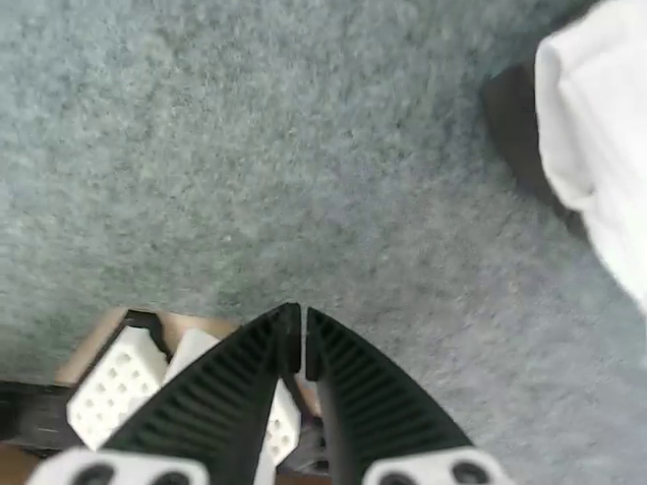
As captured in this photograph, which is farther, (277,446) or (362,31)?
(277,446)

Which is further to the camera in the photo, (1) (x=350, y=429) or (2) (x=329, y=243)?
(2) (x=329, y=243)

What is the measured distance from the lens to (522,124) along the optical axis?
15.9cm

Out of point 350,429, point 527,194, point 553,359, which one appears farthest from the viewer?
point 553,359

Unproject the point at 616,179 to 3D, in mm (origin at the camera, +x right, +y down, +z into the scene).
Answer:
(88, -19, 136)

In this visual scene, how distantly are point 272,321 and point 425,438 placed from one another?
0.179ft

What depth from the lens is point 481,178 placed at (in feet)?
0.637

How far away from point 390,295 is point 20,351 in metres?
0.182

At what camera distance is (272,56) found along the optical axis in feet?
0.578

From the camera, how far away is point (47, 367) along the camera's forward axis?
0.760ft

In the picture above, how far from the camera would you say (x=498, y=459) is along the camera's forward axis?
0.258 m

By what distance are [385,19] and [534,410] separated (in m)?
0.208

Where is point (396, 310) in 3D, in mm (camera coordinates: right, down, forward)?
(35, 33, 219)

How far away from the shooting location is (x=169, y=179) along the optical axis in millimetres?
194

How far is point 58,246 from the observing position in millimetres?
207

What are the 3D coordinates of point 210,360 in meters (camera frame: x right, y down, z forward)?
(-0.026, 0.027, 0.105)

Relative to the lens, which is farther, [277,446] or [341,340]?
[277,446]

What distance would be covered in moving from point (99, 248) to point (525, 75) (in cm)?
18.5

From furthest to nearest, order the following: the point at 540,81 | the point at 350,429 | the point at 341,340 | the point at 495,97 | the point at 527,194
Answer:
the point at 527,194
the point at 495,97
the point at 540,81
the point at 341,340
the point at 350,429

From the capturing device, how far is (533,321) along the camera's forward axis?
0.728 ft

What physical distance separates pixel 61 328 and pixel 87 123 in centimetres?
10.1

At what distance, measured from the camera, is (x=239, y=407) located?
93 mm

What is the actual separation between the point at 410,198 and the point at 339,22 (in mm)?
75
